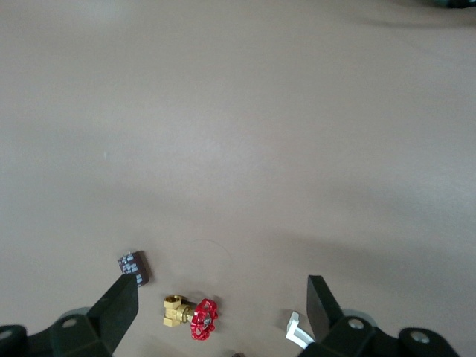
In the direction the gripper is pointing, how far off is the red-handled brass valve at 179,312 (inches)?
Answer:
8.3 inches
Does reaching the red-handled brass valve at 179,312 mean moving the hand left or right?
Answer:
left
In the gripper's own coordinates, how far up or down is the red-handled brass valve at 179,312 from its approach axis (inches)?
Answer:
down 5.2 inches
